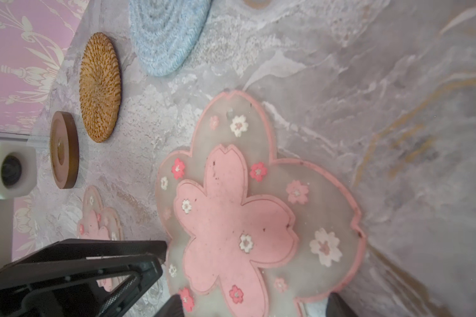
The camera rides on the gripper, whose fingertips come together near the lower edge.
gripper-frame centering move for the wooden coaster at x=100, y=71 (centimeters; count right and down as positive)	[-16, -9]
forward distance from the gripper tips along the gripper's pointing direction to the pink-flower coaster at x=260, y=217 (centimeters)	3
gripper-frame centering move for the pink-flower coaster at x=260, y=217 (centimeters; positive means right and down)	[1, -2]
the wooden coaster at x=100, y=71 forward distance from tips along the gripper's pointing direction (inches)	8
